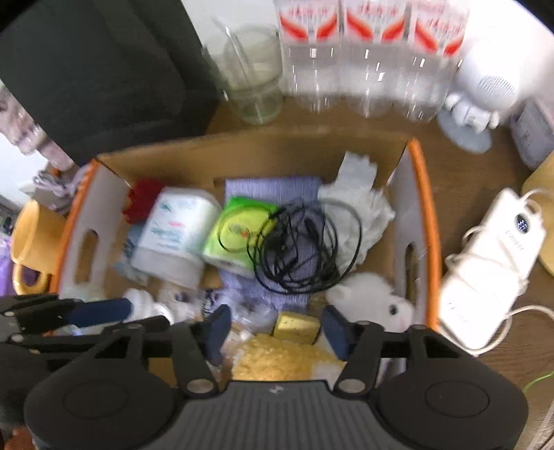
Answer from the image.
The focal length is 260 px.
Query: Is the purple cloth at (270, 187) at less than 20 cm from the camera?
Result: nope
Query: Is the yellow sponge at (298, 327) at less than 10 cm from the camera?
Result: nope
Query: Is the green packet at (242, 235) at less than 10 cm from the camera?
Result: nope
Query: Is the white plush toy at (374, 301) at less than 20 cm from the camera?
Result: yep
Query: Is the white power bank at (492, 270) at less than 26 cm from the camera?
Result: yep
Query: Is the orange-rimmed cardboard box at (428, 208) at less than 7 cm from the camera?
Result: nope
